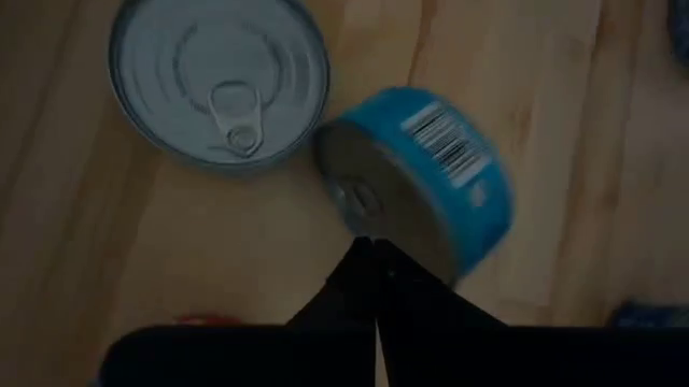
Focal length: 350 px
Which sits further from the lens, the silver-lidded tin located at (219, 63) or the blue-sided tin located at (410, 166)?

the silver-lidded tin

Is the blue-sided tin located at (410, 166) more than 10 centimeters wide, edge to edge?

nope

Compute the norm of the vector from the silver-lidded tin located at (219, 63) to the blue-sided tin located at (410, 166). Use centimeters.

8.9 centimeters

